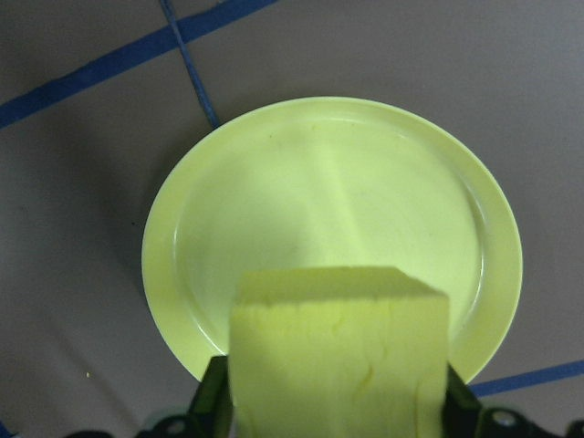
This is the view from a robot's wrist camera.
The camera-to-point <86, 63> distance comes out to 207 millimetres.
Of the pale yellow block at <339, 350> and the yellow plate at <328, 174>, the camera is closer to the pale yellow block.
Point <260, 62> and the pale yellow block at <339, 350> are 141 millimetres apart.
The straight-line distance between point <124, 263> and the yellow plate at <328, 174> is 130 millimetres.
